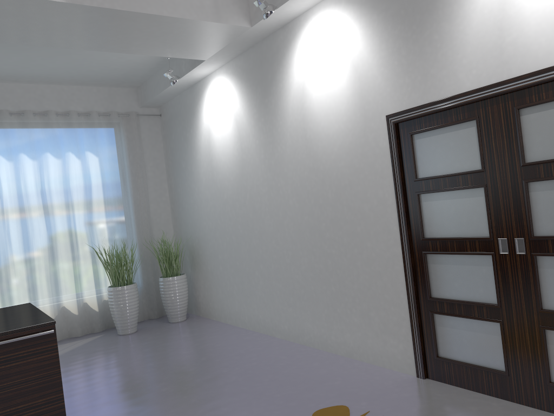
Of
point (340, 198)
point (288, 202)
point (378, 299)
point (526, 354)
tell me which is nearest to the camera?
point (526, 354)

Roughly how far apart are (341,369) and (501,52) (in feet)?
9.03

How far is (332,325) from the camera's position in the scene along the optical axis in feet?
14.9

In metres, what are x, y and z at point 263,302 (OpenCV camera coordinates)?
(-0.16, 1.09, 5.53)

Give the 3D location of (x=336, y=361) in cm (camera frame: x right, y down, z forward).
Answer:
(54, 139, 436)

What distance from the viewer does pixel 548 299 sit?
291 centimetres

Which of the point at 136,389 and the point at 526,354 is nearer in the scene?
the point at 526,354

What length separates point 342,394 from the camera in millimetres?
3606

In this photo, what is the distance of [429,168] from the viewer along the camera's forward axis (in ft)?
11.5

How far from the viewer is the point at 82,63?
593 centimetres

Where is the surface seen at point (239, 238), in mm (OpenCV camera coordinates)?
(-450, 365, 5826)

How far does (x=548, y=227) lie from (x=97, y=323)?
582cm

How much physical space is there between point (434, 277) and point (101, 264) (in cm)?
491

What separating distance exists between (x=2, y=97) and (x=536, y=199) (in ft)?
20.9

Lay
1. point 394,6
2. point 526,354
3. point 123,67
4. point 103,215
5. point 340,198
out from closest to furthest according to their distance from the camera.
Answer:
point 526,354
point 394,6
point 340,198
point 123,67
point 103,215

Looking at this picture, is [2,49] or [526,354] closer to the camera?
[526,354]

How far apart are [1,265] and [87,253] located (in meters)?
1.05

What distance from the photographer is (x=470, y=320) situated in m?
3.36

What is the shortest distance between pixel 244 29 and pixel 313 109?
1.07 meters

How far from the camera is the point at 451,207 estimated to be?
11.1 feet

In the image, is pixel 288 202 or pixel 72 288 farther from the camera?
pixel 72 288

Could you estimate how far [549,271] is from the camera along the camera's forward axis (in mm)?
2882

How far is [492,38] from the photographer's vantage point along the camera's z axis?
9.82 ft
